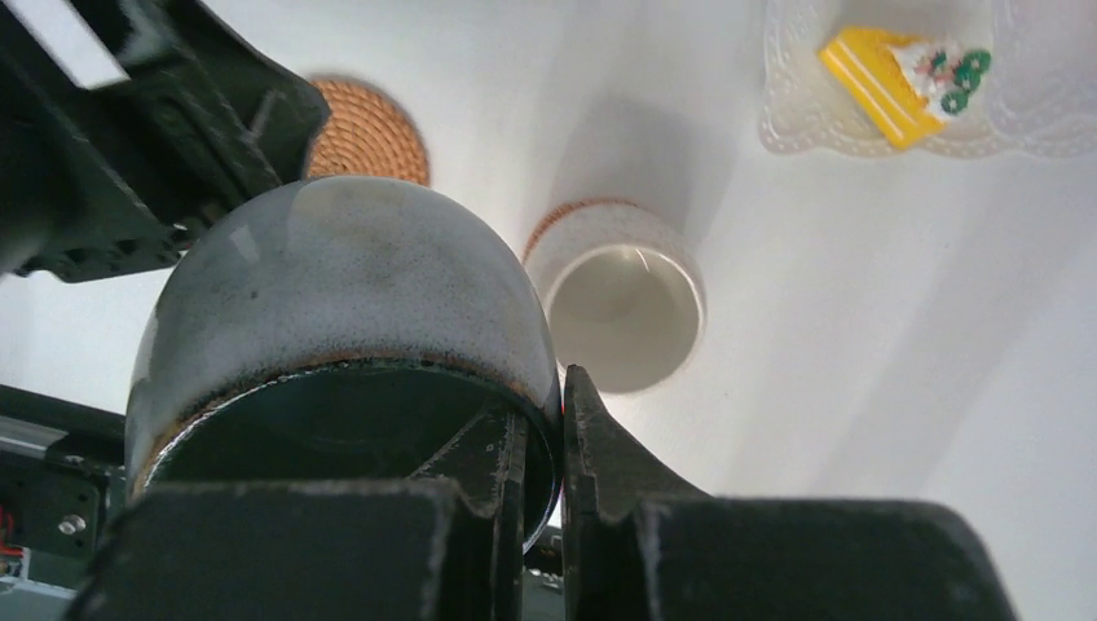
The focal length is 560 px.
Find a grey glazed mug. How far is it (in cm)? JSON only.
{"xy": [348, 296], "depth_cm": 9.6}
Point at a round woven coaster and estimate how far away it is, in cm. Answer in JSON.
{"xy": [368, 142], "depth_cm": 32.1}
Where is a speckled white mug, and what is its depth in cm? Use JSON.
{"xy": [611, 268], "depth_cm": 35.0}
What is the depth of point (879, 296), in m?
0.36
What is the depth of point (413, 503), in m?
0.03
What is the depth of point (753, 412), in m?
0.39
